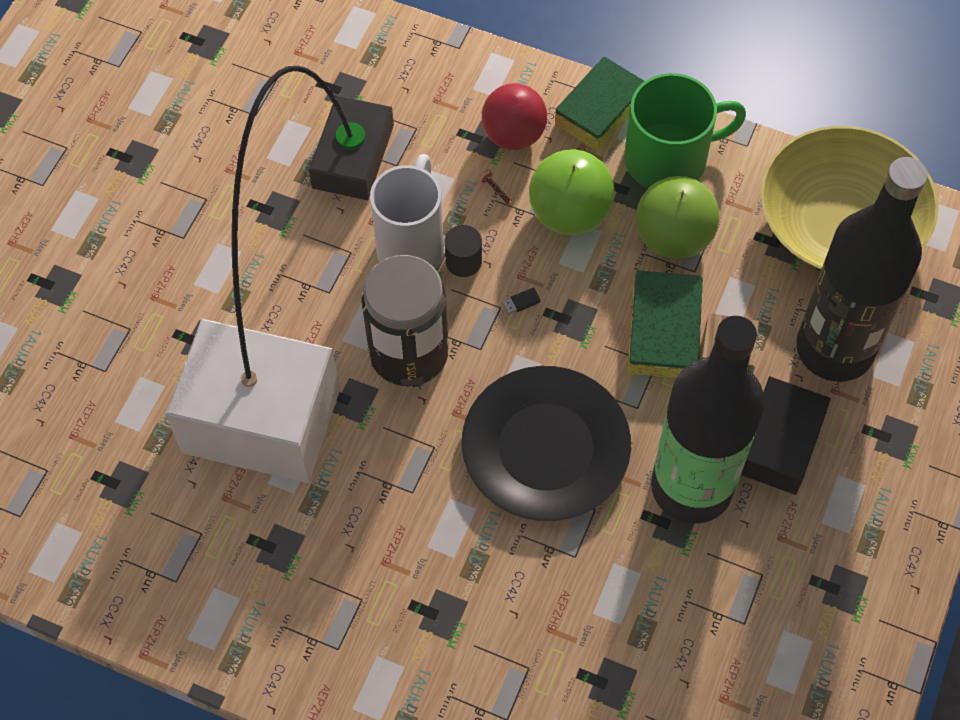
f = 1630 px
In this image, the depth of the spot at pixel x=270, y=383 is roughly 1.44 m.
The spot at pixel x=573, y=57 appears at a camera distance of 2.59 m.
In this image, the depth of the spot at pixel x=578, y=437 is roughly 1.51 m.
From the viewpoint of this photo, the mug at x=674, y=120 is 1.66 m away.
The distance from the camera to the ball at x=514, y=116 is 1.61 m.
